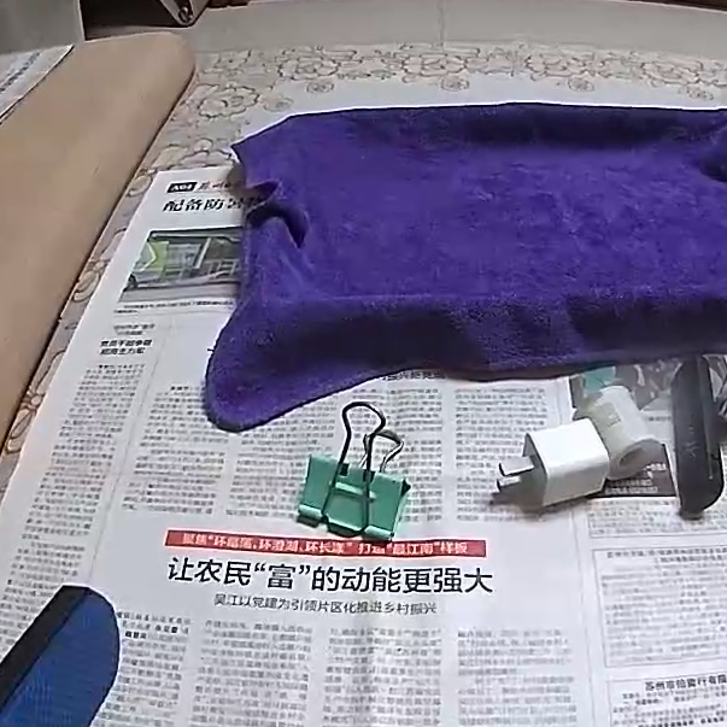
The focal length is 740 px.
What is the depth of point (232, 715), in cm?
24.9
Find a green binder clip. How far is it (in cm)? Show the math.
Pixel: (341, 494)
Endpoints: (314, 455), (409, 487)
Size in pixels = √((409 − 314)² + (487 − 455)²) = 100 px
Physical size ≈ 4.5 cm
Distance = focal length × physical size / size in pixels = 740 × 4.5 / 100 = 33.3 cm
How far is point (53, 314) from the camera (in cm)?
39.5
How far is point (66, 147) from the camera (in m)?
0.462
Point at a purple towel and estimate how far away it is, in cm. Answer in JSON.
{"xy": [449, 239], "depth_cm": 43.7}
